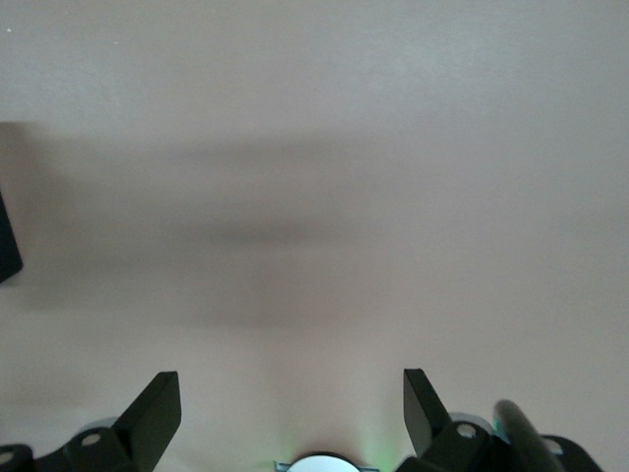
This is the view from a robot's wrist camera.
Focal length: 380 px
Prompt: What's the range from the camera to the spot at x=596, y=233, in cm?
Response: 49.9 cm

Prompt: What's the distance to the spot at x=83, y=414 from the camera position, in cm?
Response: 71.3 cm

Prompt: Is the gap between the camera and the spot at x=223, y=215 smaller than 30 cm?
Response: no

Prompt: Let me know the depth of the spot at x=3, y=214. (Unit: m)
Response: 0.572 m

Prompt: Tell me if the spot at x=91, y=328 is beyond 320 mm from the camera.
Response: yes

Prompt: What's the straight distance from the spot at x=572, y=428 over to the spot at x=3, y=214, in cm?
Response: 95.2 cm

